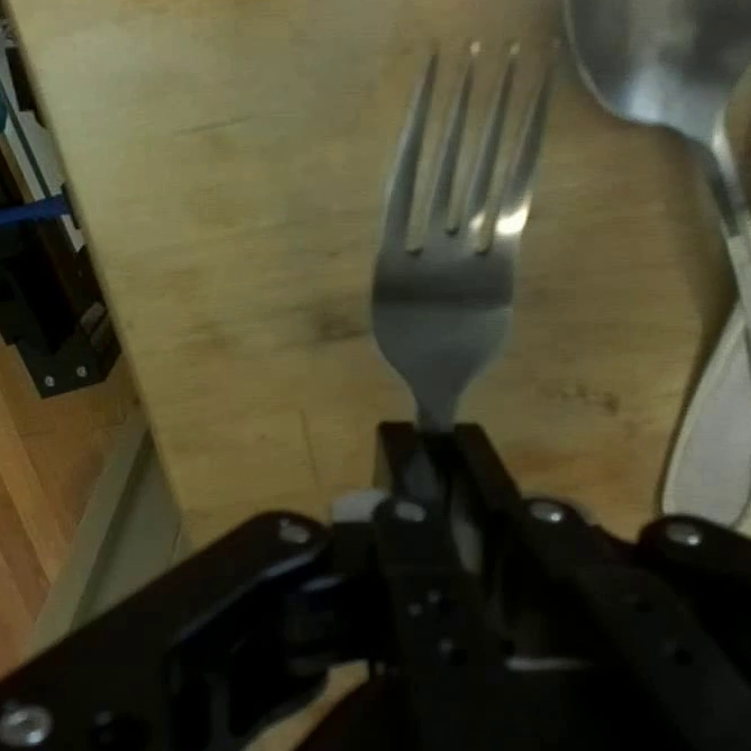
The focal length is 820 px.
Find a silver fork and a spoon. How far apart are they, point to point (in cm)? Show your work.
Silver fork: at (445, 310), depth ~ 16.3 cm
Spoon: at (675, 49), depth ~ 15.2 cm
Offset in the image plane ~ 6.2 cm
Depth offset = 16.3 - 15.2 = 1.1 cm
Straight-line distance = sqrt(offset in the image plane**2 + depth offset**2) = sqrt(6.2**2 + 1.1**2) = 6.3 cm
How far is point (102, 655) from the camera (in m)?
0.09
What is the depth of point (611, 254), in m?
0.18
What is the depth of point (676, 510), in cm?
20.8
